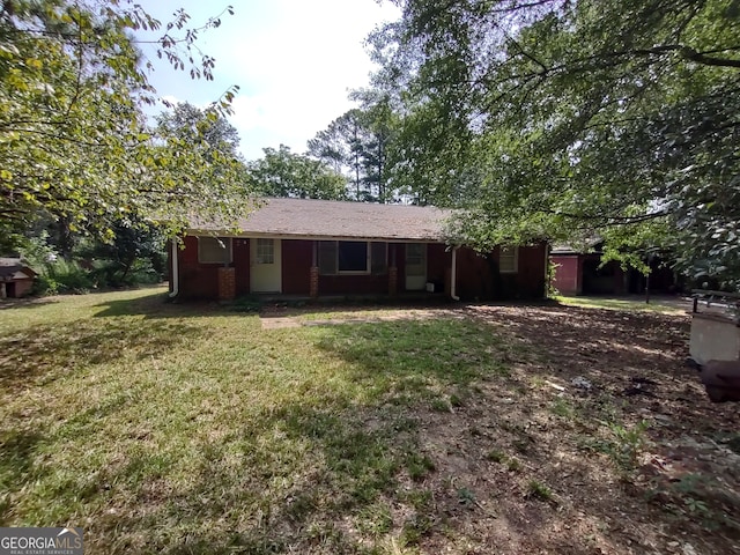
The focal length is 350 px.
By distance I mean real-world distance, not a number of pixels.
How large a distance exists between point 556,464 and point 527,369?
2449 millimetres

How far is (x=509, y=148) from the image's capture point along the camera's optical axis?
7.29 meters

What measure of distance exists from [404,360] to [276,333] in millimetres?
2766

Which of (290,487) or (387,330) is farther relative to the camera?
(387,330)

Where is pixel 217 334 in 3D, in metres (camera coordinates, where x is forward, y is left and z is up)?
(6.66, 2.85, -1.07)

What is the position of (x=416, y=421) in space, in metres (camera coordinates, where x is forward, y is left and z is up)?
(3.44, -0.45, -1.39)

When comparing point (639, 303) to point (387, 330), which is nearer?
point (387, 330)

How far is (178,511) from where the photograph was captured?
2168 mm

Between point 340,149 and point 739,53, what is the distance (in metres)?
34.0

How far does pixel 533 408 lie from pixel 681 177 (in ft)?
8.47

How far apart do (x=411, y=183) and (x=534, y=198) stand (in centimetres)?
261

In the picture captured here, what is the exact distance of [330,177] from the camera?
31.0m

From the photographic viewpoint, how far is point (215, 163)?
20.1 ft

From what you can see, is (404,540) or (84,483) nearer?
(404,540)

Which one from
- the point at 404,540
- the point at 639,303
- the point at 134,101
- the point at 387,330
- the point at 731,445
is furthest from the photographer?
the point at 639,303

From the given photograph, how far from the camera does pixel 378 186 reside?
35.3 metres

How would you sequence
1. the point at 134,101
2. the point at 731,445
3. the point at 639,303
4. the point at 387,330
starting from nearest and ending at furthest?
the point at 731,445
the point at 134,101
the point at 387,330
the point at 639,303

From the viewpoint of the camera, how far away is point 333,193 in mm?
31078

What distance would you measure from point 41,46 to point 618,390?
670cm

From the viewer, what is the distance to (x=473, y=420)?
351 cm

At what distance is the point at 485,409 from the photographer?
375 centimetres

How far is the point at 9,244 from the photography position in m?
9.76

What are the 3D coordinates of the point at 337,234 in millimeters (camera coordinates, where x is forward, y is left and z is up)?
(10594, 984, 1294)
